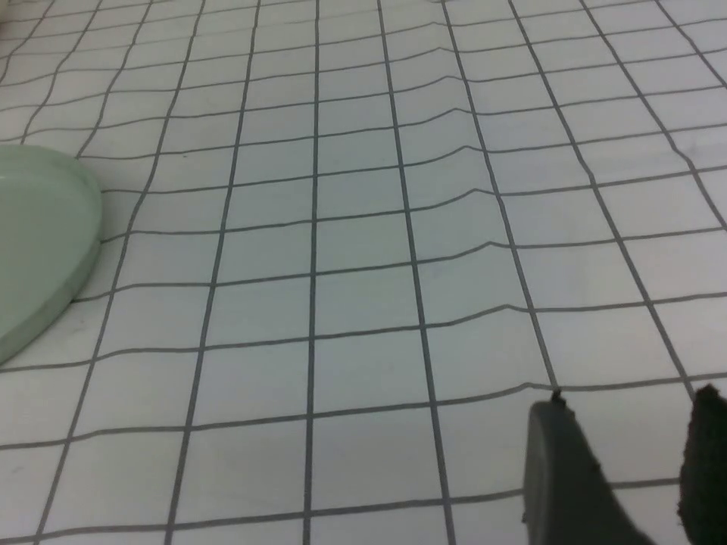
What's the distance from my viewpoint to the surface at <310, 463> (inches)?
9.8 in from the camera.
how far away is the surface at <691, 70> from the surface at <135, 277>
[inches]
Straight line: 13.3 in.
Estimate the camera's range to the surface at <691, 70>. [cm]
I'd estimate 41.2 cm.
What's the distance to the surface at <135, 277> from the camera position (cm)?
The surface at <135, 277> sits about 33.6 cm away.
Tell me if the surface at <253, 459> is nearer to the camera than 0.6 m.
yes
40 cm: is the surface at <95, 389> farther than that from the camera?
no
